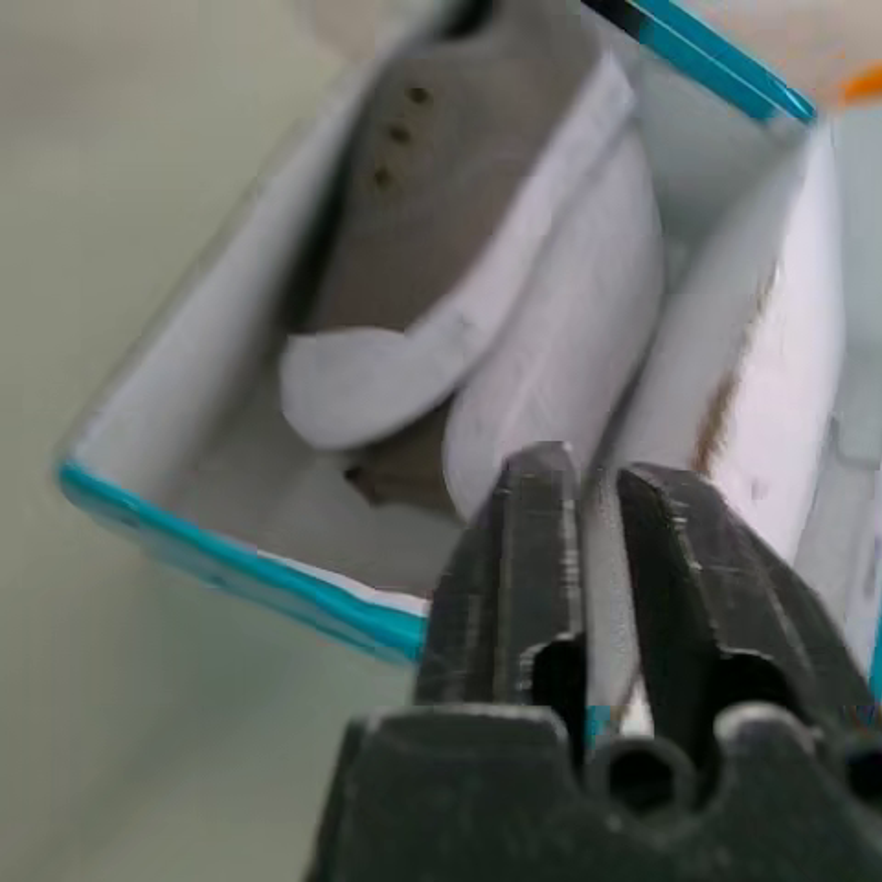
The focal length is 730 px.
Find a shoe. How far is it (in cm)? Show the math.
Position in the image: (484, 127)
Opposite edges: (348, 166), (528, 276)
Size in the image = sqrt((528 - 348)^2 + (276 - 166)^2) = 211 px
Real size ≈ 5.9 cm
Distance from the camera = focal length * real size / size in the image = 730 * 5.9 / 211 = 20.4 cm
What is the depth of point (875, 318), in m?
0.302
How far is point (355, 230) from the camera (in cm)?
19.7
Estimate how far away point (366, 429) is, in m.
0.193
